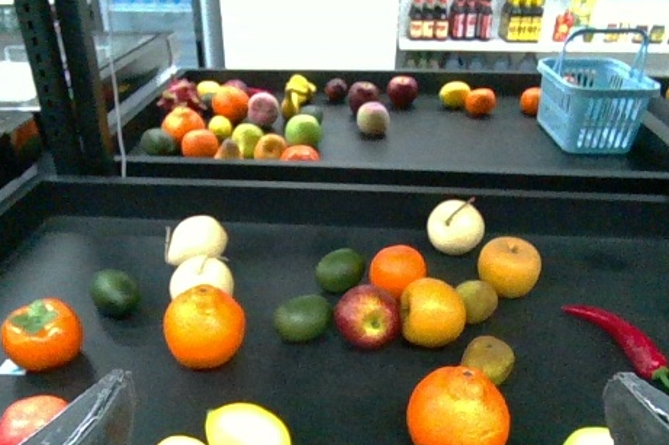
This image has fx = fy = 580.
Is the persimmon more than 1 in in width?
(1) No
(2) Yes
Answer: (2) Yes
Tell me which of the blue basket and the persimmon is more distant from the lens.
(1) the persimmon
(2) the blue basket
Answer: (2) the blue basket
